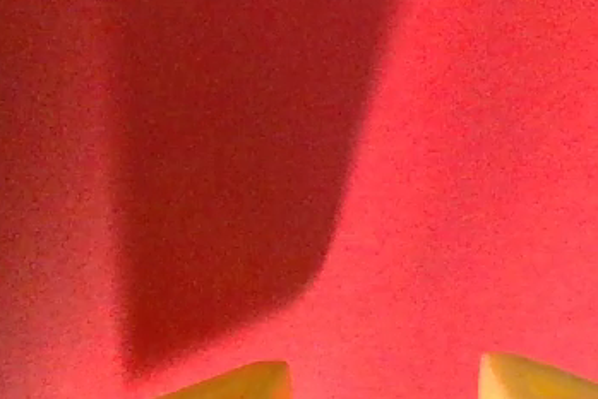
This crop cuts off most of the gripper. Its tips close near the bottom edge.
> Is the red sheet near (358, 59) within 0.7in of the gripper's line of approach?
no
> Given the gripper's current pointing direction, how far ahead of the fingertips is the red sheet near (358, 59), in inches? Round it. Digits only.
1
